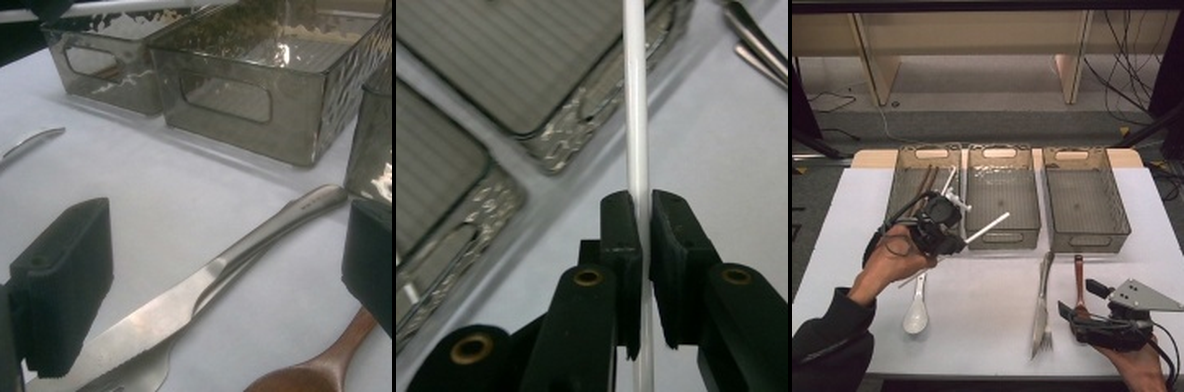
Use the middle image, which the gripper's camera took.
Operator: Measure the straight-line distance from point (558, 141) to the chopstick near (637, 123). Don't use digits.
Robot: four inches
Operator: how far point (687, 226) from point (612, 185)
Don't use digits.
Robot: six inches
Operator: what is distance of the chopstick near (637, 123) to the camera
Don't use digits.
Robot: four inches
Operator: Compute the depth of point (558, 139) in camera coordinates. Don't use digits.
Robot: seven inches
Operator: What's the straight distance from point (697, 113) over to point (615, 118)? Don't use digits.
Robot: two inches
Operator: Point (612, 185) and point (687, 226): which one is nearer to the camera?
Robot: point (687, 226)
Operator: Along the viewing direction, how far away is point (615, 118)? Don't use digits.
Robot: ten inches
Operator: Between point (558, 141) and point (519, 304), which is nearer the lens?
Robot: point (558, 141)
